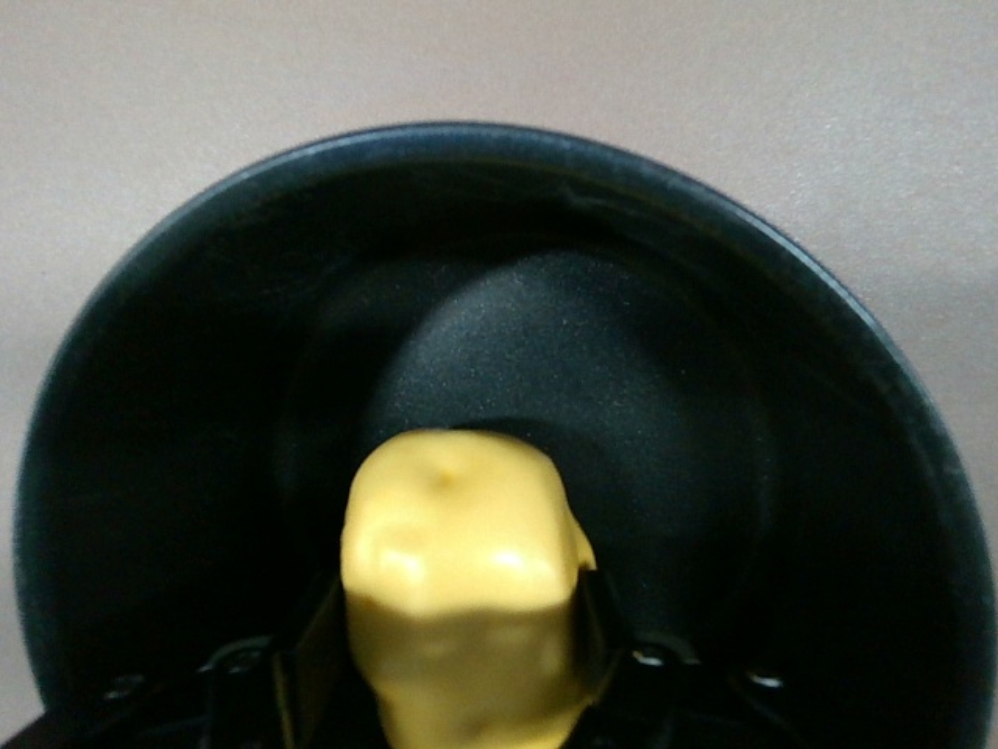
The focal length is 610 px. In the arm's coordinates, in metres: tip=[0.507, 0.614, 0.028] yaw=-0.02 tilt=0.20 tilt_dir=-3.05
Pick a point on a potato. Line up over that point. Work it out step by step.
Potato: at (459, 576)
Going straight down, the gripper lands at: (463, 596)
Error right in the picture ≈ 0.006 m
Error up in the picture ≈ 0.018 m
Picture right, in the arm's axes = (cos(yaw), sin(yaw)) = (cos(-0.02), sin(-0.02)) = (1.000, -0.020)
Picture up, in the arm's axes = (-sin(yaw), cos(yaw)) = (0.020, 1.000)
Move = error right × picture right + error up × picture up = 0.006 × (1.000, -0.020) + 0.018 × (0.020, 1.000) = (0.006, 0.018) m
Target = tip + move = (0.507, 0.614) + (0.006, 0.018) = (0.513, 0.632) m
Distance to move = √(0.006² + 0.018²) = 0.019 m
Lined up already (within 0.02 m)? 0.019 < 0.02, so yes
